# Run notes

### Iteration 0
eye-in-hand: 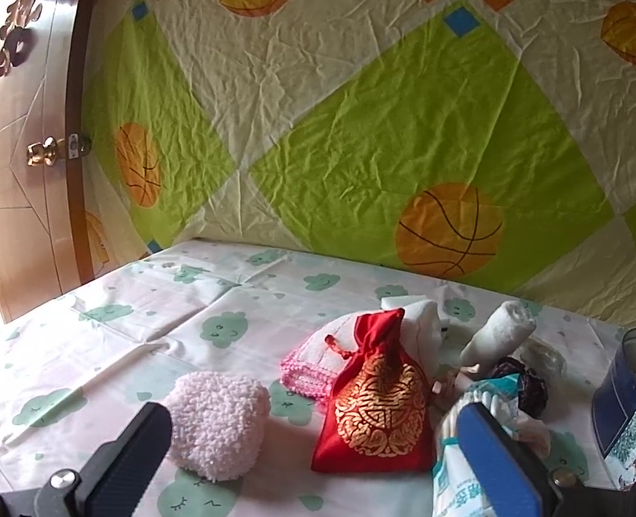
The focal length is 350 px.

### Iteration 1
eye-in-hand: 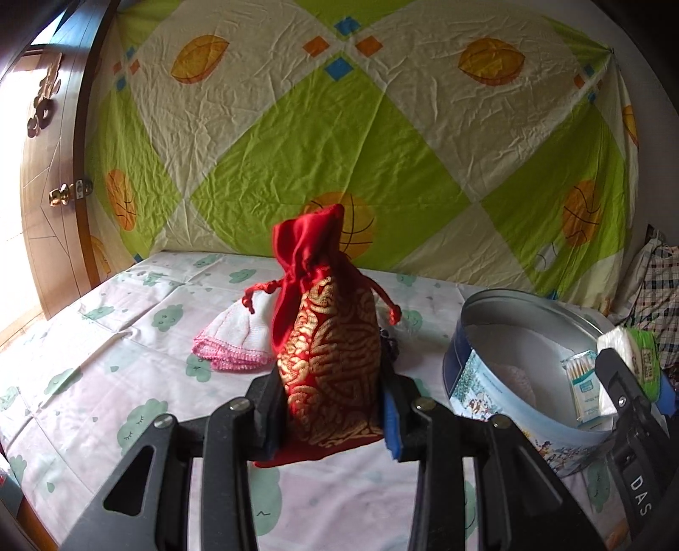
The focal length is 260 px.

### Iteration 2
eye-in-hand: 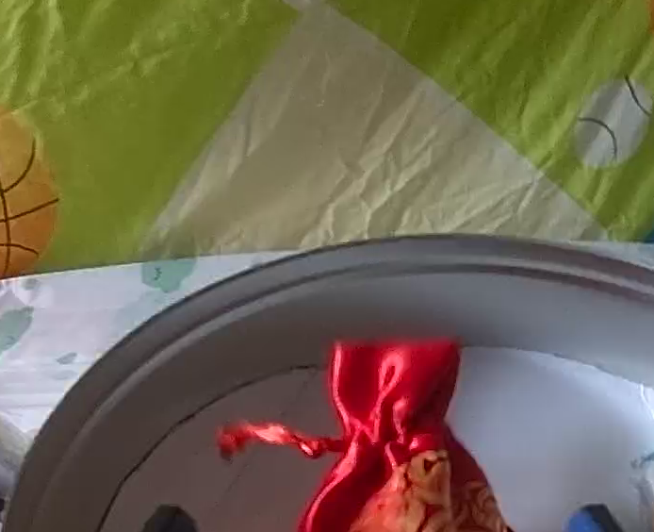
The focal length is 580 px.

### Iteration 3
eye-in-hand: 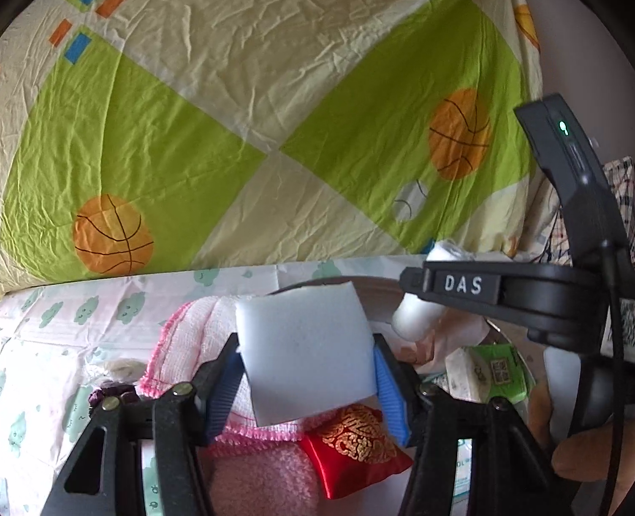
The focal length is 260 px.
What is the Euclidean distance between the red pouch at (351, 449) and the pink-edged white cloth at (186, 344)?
~12.2 centimetres.
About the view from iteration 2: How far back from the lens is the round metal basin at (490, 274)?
~24.9 centimetres.
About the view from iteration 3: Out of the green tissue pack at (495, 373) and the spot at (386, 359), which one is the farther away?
The green tissue pack at (495, 373).
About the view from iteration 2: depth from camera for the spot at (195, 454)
~20.4 centimetres.
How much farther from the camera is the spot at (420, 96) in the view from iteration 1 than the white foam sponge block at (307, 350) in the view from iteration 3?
22.4 centimetres.
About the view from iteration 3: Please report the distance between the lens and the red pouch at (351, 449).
~11.8 centimetres.
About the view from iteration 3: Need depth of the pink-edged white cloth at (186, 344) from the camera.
~14.5 centimetres.
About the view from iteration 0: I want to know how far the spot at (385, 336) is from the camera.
~22.9 centimetres.
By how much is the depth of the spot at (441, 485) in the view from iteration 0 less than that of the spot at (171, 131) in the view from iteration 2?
21.9 centimetres.
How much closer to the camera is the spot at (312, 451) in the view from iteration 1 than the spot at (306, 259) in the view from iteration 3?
33.3 centimetres.
